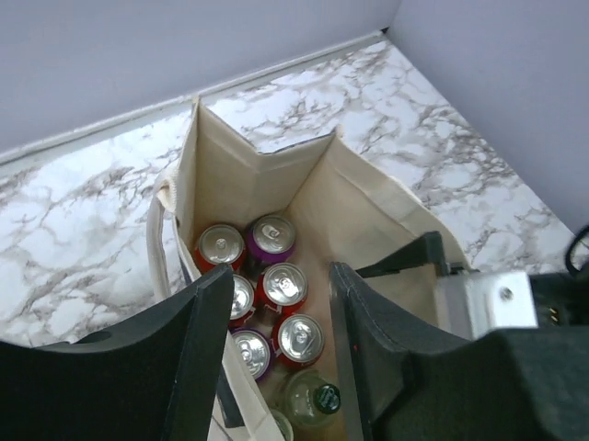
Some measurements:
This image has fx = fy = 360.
Suppose the red can at (x=222, y=245) gets towed away from the bottle at (x=311, y=401). Which side of the red can at (x=222, y=245) is at the front, left or right?
=> left
If some code reports x(the bottle at (x=311, y=401)) < x(the red can at (x=222, y=245)) for this photo, which way across the image, left or right, does its x-axis run?
=> left
